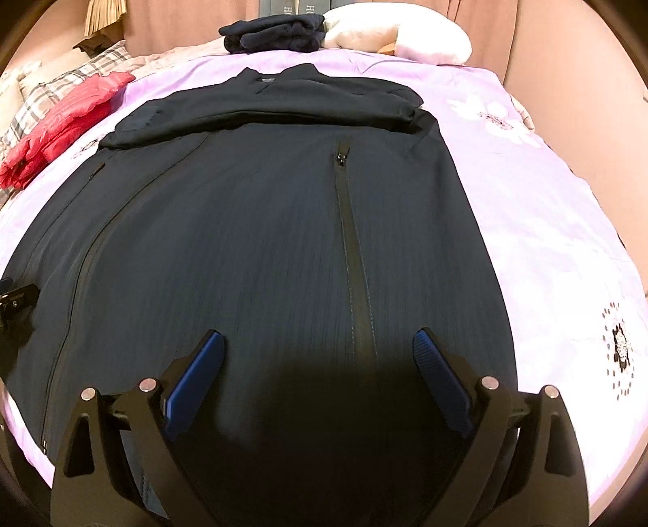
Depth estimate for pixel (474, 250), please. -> Depth: 13.6cm.
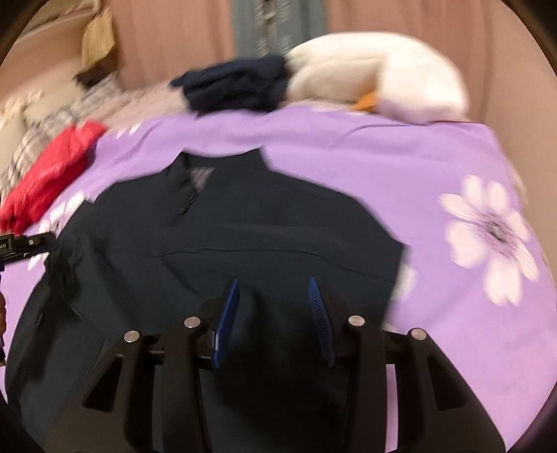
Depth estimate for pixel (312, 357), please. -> Depth: 13.6cm.
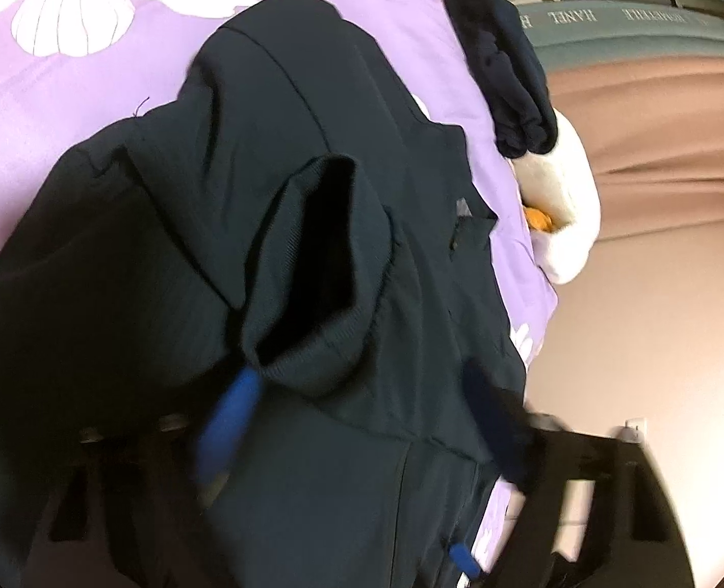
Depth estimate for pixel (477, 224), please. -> Depth: 38.9cm.
